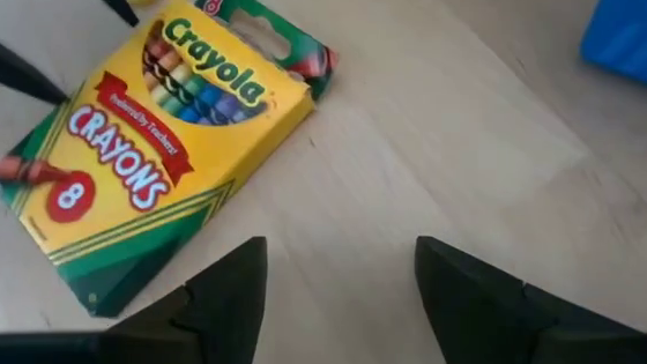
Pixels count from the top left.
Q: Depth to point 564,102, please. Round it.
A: 12 centimeters
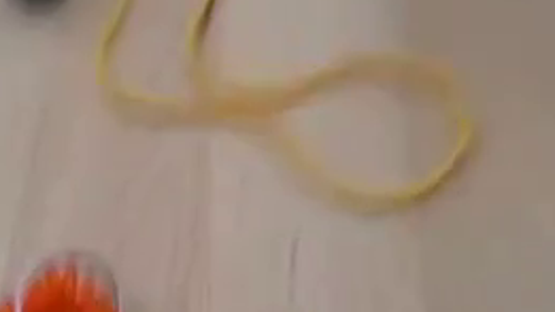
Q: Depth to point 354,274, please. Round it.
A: 16 centimeters
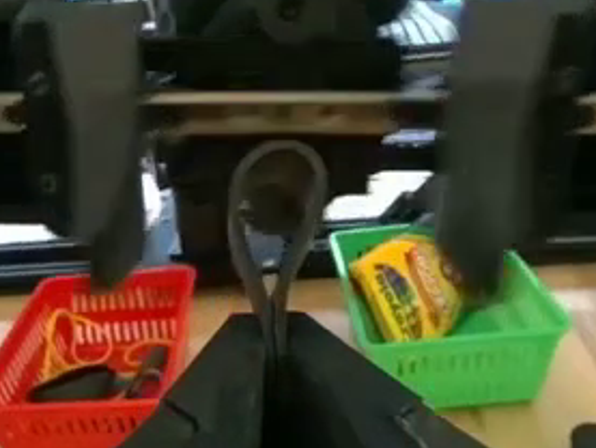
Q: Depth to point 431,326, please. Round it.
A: 47 centimeters
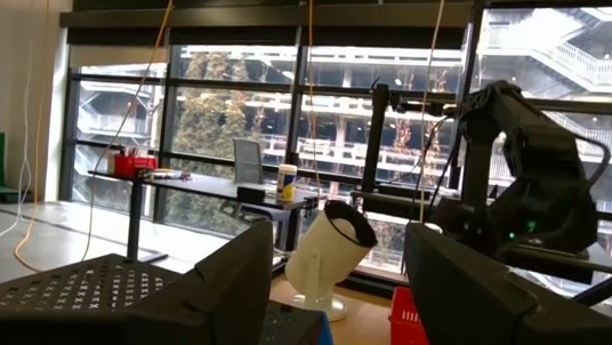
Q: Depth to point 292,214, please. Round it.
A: 236 centimeters
